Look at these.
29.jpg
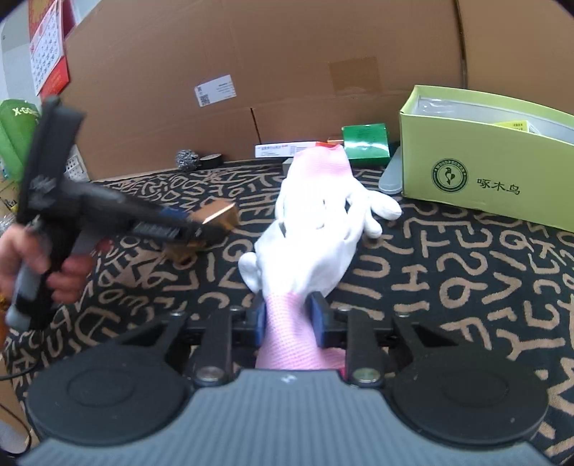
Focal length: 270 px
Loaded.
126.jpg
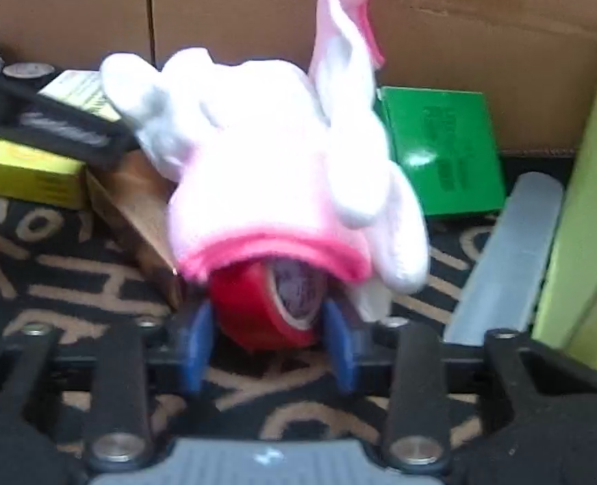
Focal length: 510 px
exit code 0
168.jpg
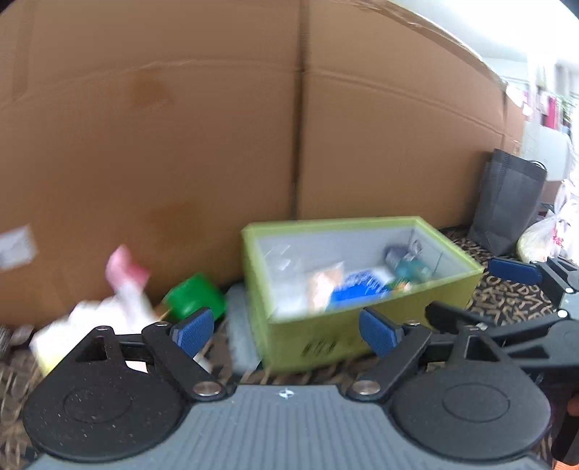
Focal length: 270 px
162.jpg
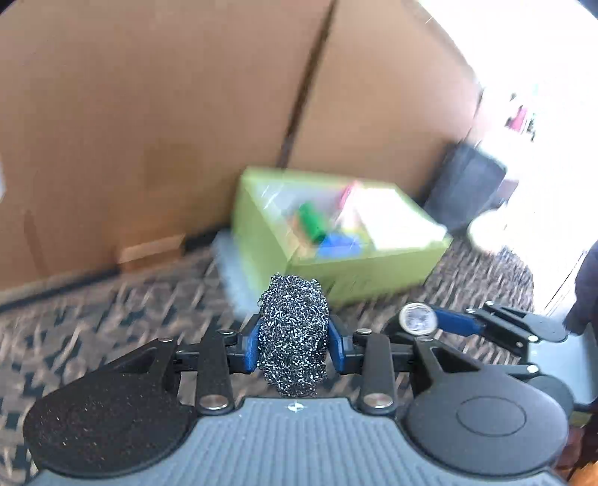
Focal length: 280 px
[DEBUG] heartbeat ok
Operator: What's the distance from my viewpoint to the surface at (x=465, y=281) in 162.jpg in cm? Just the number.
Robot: 48.0
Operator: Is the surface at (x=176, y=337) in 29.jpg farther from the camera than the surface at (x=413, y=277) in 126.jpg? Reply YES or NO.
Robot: NO
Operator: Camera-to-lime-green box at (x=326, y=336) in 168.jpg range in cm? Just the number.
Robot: 23.8
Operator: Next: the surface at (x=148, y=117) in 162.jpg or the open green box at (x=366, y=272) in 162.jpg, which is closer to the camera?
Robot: surface at (x=148, y=117) in 162.jpg
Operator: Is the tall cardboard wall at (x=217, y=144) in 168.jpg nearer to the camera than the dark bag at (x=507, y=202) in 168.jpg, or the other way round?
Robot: tall cardboard wall
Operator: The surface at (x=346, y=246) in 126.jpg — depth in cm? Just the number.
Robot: 13.0
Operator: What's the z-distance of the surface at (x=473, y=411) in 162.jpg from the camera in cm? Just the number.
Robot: 4.9
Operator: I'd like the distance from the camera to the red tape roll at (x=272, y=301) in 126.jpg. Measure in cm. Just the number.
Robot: 13.3
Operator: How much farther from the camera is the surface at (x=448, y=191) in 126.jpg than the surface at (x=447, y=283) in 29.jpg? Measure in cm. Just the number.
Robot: 5.8
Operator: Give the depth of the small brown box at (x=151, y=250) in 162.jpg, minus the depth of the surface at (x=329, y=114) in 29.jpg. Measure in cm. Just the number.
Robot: -8.6
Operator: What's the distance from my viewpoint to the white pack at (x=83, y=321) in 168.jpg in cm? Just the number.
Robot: 25.7
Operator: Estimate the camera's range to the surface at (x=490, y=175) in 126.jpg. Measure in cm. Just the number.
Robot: 22.9
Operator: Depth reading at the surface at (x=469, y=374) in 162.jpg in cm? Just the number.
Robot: 6.3
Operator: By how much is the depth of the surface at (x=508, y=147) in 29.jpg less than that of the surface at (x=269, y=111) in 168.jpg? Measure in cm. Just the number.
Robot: 11.9
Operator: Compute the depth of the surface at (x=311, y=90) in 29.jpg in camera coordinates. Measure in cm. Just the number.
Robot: 36.5
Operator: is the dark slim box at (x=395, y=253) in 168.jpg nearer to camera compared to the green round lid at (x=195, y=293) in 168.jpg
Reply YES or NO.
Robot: NO
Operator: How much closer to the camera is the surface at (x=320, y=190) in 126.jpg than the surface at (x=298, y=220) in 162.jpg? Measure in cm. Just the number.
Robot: 26.3
